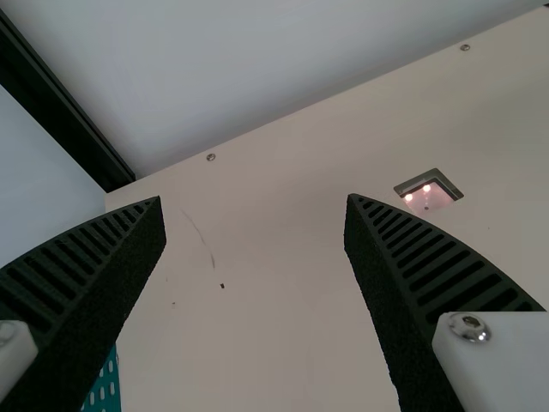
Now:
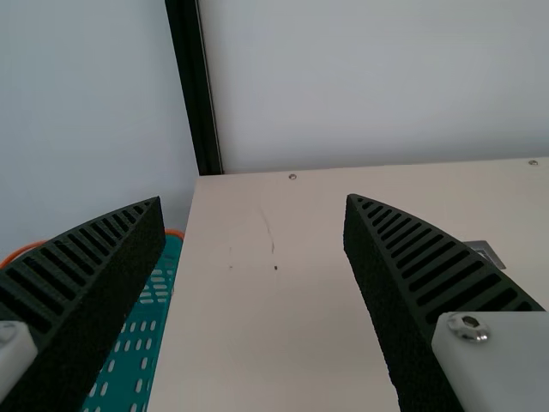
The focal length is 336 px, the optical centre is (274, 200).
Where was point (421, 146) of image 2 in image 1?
[343, 67]
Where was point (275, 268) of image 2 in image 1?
[222, 286]
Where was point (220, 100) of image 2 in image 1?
[86, 98]
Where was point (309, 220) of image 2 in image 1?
[243, 208]
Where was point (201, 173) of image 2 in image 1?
[106, 190]
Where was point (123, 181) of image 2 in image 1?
[23, 225]
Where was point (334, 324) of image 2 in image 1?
[303, 333]
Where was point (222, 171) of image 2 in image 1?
[131, 176]
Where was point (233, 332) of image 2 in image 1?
[197, 385]
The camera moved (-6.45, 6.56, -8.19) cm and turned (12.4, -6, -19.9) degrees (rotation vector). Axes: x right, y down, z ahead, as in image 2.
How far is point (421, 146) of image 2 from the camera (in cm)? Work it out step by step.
Same point in image 1: (343, 67)
Lens distortion: small
Corrected for the turn = (343, 67) rotated by (-12.4, 6, 19.9) degrees = (404, 177)
Disparity in y = 177 - 146 = 31 px
Pixels from centre = 177 - 200 = -23 px
Depth = (focal length × move down - pixels from centre × move ahead) / disparity = (336 × 6.56 - (-23) × (-8.19)) / 31 = (2204.16 - 188.37) / 31 = 2015.79 / 31 = 65.0 cm
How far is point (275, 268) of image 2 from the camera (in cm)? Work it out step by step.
Same point in image 1: (222, 286)
Lens distortion: small
Corrected for the turn = (222, 286) rotated by (-12.4, 6, 19.9) degrees = (214, 347)
Disparity in y = 347 - 268 = 79 px
Pixels from centre = 347 - 200 = 147 px
Depth = (focal length × move down - pixels from centre × move ahead) / disparity = (336 × 6.56 - 147 × (-8.19)) / 79 = (2204.16 - (-1203.93)) / 79 = 3408.09 / 79 = 43.1 cm
